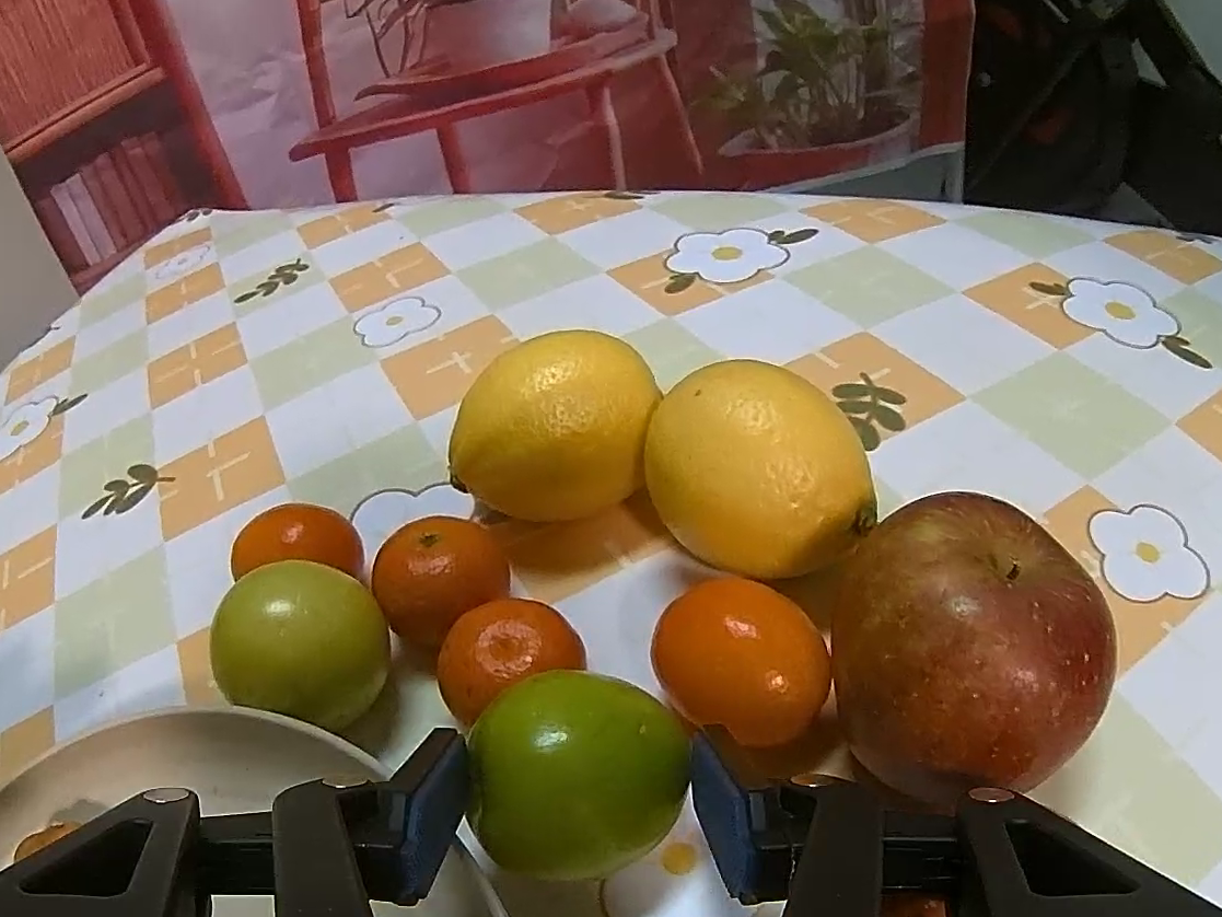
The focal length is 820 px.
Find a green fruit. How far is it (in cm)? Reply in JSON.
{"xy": [577, 757], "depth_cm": 13.3}
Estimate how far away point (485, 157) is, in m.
0.849
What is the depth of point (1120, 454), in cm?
23.1
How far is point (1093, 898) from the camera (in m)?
0.061
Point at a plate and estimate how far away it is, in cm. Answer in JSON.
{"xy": [236, 757], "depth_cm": 19.3}
